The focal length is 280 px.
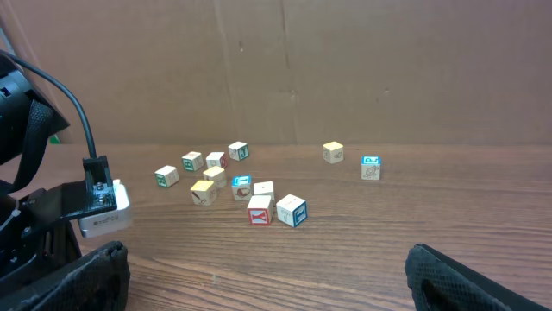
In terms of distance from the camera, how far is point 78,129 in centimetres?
91.3

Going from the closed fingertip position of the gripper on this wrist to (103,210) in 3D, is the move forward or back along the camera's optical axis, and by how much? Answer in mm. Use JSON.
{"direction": "forward", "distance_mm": 146}

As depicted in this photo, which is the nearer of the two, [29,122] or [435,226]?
[29,122]

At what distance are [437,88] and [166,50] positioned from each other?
0.59 meters

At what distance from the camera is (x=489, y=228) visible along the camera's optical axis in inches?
13.39

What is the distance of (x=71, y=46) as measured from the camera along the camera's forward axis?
75.9 cm

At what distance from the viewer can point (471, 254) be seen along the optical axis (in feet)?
1.01

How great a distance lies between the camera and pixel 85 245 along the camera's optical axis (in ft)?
1.34

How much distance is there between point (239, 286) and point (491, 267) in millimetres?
269

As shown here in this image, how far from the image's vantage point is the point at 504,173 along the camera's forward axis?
440 millimetres

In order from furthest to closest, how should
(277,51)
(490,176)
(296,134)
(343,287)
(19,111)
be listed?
1. (296,134)
2. (277,51)
3. (490,176)
4. (343,287)
5. (19,111)

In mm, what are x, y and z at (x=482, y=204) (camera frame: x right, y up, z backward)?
(287, -69, -381)

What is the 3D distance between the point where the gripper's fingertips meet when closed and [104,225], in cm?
21.7

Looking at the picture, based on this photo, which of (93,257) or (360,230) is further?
(360,230)

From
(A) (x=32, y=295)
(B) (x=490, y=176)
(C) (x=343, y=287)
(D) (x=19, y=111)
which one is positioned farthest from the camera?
(B) (x=490, y=176)

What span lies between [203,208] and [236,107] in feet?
0.95

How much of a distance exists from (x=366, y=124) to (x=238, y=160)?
0.28 meters

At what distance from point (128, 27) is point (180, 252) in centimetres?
57.6

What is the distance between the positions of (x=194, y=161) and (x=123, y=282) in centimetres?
50.3

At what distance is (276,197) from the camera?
0.46m

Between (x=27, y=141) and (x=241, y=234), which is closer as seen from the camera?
(x=27, y=141)

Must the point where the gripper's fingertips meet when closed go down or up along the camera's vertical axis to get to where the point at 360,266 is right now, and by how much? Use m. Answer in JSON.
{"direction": "down", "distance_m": 0.091}

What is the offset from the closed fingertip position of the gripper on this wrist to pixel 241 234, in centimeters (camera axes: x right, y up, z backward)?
(-4.4, -7.6, -29.3)

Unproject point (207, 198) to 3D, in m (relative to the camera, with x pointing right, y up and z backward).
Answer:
(-0.108, -0.072, -0.458)

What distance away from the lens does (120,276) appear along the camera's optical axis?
0.09 m

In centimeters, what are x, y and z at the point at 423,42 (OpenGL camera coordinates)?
(26.8, 19.9, -49.5)

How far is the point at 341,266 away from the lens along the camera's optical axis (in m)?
0.32
